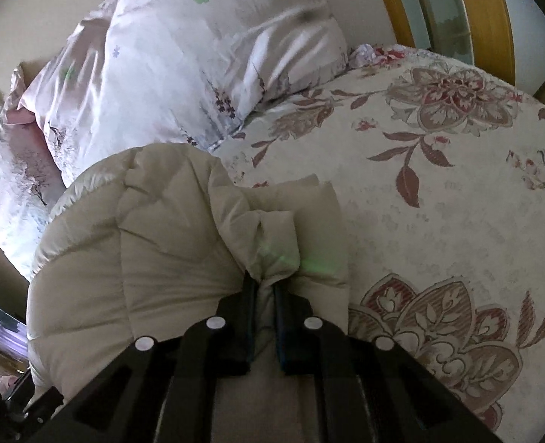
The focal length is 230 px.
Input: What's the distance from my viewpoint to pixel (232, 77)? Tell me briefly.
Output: 23.4 cm from the camera.
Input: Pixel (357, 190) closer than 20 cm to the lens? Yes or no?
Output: yes
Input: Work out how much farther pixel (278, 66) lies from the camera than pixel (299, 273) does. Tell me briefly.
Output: by 12.5 cm
